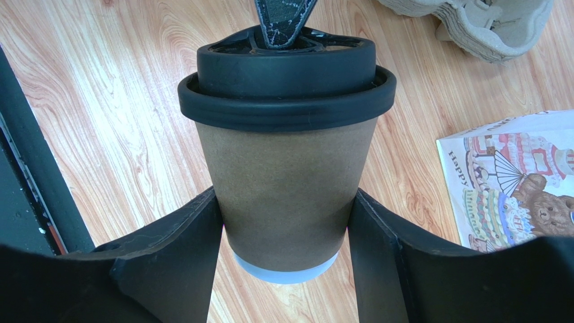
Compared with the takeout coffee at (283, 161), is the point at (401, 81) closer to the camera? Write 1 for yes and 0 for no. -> 0
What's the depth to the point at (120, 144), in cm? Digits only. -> 31
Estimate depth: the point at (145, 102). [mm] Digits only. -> 318
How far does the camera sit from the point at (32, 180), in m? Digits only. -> 0.31
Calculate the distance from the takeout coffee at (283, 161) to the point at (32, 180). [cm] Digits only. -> 34
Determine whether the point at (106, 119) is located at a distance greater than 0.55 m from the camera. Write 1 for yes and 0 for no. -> 0
